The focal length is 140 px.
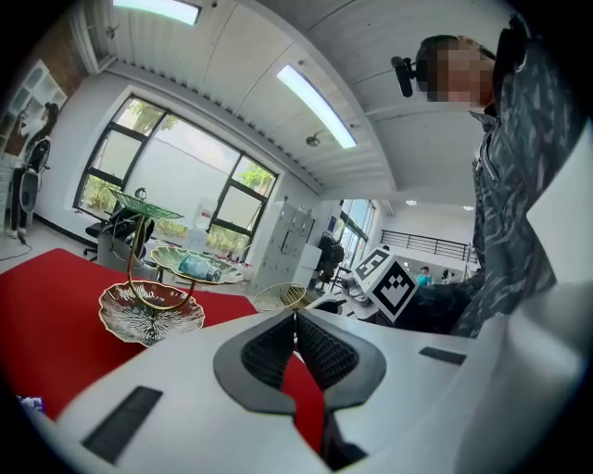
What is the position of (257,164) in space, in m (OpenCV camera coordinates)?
(-0.822, -1.605, 2.763)

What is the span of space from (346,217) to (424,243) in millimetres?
3116

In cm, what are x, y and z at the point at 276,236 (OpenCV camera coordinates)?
(-34.6, -3.7, 256.7)

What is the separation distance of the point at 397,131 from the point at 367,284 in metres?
2.23

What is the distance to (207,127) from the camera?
75.51 inches

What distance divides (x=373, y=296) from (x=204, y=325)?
0.42 metres

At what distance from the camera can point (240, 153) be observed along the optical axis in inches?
98.28

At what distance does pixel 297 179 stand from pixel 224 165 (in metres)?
1.63

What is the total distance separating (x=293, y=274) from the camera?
2.99 m

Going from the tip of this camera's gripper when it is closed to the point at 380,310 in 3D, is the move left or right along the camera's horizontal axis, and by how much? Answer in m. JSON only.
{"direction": "right", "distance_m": 0.099}

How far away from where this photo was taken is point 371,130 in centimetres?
130.1

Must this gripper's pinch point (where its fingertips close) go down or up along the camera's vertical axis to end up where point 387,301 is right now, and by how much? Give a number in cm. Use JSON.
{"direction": "down", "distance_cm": 2.6}

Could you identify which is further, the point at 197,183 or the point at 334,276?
the point at 334,276

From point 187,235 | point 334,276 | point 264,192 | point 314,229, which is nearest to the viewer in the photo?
point 187,235

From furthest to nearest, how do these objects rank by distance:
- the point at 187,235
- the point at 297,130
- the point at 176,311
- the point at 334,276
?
the point at 334,276 → the point at 297,130 → the point at 187,235 → the point at 176,311

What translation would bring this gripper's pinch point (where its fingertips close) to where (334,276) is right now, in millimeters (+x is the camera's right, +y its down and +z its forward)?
(1174, 1079, 3910)

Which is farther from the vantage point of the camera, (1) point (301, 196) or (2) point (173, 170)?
(1) point (301, 196)

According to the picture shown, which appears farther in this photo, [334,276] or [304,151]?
[334,276]

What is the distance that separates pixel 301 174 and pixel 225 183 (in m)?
1.68

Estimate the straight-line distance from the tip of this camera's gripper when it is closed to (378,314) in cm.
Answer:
11.4

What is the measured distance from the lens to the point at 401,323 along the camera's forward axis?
6.66 inches

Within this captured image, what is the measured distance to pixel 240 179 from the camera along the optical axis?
2641 millimetres

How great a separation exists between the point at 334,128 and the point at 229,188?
84.67 inches

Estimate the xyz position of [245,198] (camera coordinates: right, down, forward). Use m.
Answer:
(-1.057, -0.844, 2.800)

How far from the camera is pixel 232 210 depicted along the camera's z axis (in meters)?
2.68

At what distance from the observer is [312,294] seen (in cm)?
299.7

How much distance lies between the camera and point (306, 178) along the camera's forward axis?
3.19 meters
